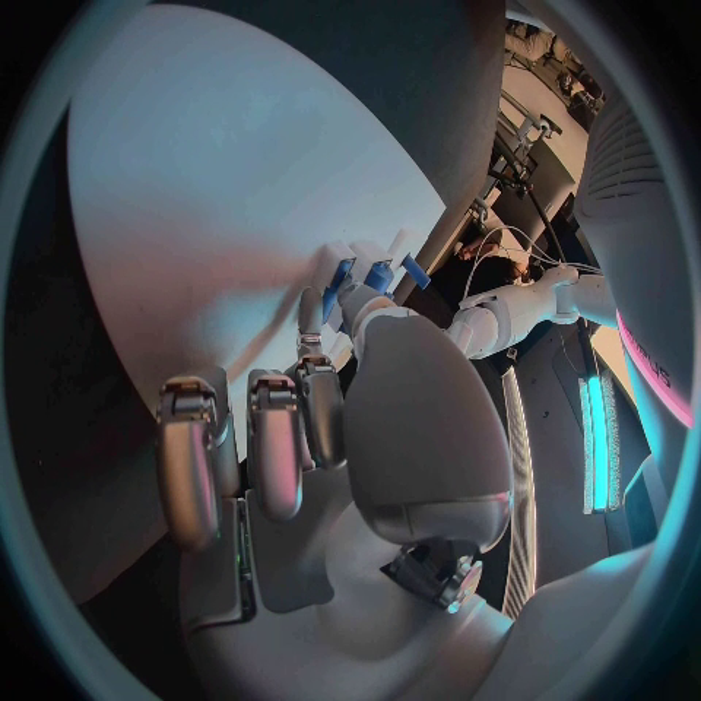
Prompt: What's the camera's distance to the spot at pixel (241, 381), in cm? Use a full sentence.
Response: From the lens, the spot at pixel (241, 381) is about 13.3 cm away.

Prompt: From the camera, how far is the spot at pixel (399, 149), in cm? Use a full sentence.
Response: The spot at pixel (399, 149) has a depth from the camera of 9.7 cm.

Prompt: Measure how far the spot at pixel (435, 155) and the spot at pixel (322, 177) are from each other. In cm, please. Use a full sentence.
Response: Between the spot at pixel (435, 155) and the spot at pixel (322, 177), the distance is 13.8 cm.

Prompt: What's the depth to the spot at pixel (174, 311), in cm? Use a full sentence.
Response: By my estimate, the spot at pixel (174, 311) is 5.7 cm from the camera.

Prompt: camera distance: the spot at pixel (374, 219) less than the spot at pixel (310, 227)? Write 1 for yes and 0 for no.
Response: 0

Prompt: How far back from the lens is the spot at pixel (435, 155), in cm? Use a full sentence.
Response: The z-distance from the camera to the spot at pixel (435, 155) is 13.6 cm.

